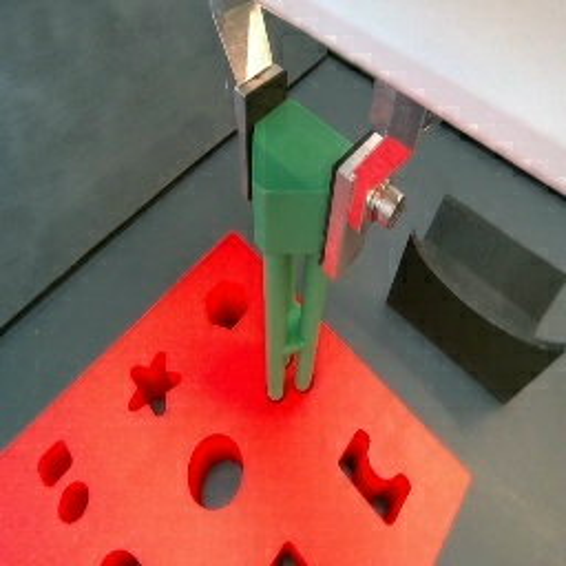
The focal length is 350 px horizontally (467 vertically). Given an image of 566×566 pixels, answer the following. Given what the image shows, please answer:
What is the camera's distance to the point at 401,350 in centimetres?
31.5

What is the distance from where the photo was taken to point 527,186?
1.344ft

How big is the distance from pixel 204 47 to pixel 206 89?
1.39 inches

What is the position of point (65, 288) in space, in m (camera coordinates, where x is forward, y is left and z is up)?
(0.343, 0.211, -0.002)

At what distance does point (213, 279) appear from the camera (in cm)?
28.6

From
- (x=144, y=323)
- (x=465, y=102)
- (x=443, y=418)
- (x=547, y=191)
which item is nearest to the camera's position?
(x=465, y=102)

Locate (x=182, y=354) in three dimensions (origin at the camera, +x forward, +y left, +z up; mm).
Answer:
(256, 69, -39)

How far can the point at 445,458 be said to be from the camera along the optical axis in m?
0.225

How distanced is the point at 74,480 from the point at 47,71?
277 mm

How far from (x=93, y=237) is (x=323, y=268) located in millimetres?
305

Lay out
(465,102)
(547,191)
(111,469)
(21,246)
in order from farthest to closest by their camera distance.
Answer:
(547,191)
(21,246)
(111,469)
(465,102)

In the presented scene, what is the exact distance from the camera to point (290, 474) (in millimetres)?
221

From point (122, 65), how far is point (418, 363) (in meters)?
0.370

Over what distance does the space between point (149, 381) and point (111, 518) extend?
0.245 feet

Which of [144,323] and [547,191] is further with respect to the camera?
[547,191]

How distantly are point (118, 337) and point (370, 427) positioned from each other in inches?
9.05

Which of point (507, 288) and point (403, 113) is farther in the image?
point (507, 288)

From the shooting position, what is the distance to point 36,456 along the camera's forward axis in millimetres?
224

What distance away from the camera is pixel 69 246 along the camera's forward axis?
13.51 inches

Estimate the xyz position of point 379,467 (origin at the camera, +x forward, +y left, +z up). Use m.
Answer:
(0.223, -0.066, -0.088)

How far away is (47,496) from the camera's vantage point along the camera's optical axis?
214 mm

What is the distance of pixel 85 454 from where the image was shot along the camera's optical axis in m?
0.225
